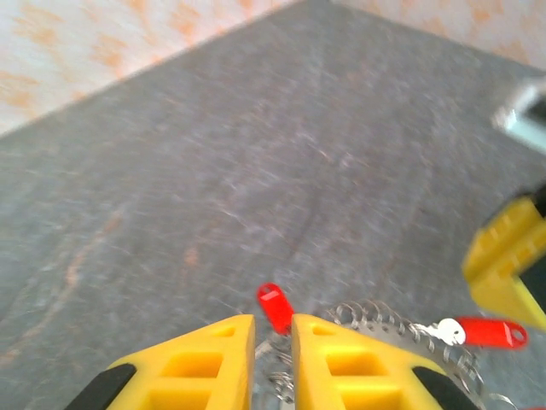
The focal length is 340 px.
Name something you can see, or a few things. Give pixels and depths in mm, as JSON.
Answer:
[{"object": "red-tagged key", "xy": [275, 306], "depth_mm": 284}]

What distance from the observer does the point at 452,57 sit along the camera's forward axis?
0.526m

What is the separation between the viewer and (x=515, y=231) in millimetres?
200

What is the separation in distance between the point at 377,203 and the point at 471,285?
155mm

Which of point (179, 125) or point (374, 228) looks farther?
point (179, 125)

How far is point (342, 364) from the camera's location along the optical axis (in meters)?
0.072

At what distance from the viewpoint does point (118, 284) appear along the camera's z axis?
12.08 inches

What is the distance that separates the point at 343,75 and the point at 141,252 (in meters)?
0.384

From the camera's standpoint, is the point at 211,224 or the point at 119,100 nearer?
the point at 211,224

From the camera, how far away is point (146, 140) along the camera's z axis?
433 mm

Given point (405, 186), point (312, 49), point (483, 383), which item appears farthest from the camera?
point (312, 49)

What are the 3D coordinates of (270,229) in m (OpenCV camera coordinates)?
(0.002, 0.024, 0.338)

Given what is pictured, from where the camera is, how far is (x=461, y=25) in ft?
1.961

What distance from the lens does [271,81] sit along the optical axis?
506 millimetres

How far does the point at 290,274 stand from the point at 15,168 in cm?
36.6

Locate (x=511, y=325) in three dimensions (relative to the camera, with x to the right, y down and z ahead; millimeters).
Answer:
(184, 91, 252)

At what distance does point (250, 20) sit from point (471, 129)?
456 millimetres

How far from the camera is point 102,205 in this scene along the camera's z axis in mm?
368
